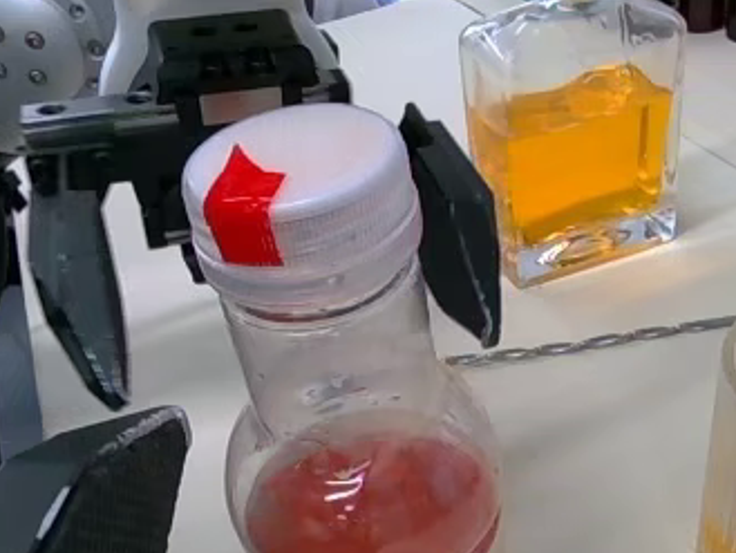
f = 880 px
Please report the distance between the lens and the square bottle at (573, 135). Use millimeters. 395 mm
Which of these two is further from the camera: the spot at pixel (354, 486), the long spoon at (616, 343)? the long spoon at (616, 343)
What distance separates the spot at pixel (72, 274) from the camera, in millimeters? 175 mm
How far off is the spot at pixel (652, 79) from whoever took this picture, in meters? 0.395 m
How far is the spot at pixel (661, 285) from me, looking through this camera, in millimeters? 416 mm
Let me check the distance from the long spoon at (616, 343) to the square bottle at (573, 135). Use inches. 3.7 in
